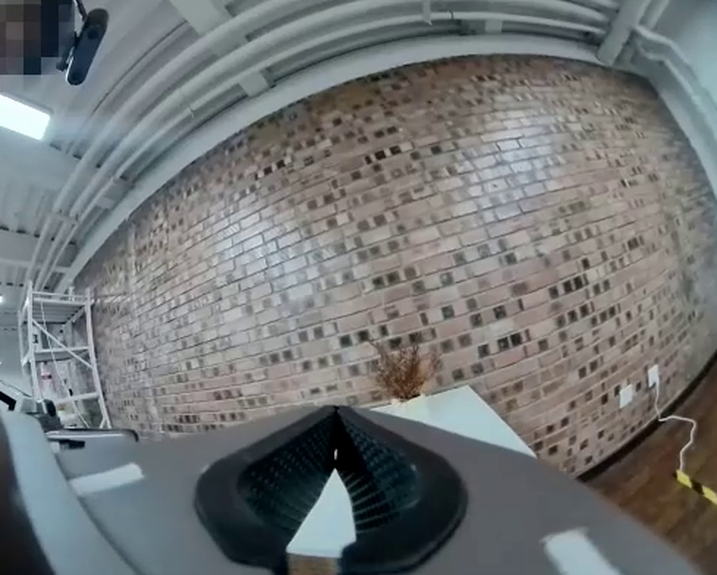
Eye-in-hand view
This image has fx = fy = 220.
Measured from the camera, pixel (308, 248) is 92 cm away.
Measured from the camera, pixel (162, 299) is 104 cm away.
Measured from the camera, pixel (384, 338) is 83 cm away.
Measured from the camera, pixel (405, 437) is 7 cm away.
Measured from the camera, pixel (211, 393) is 92 cm away.
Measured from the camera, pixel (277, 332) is 90 cm away.
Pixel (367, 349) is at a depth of 83 cm.
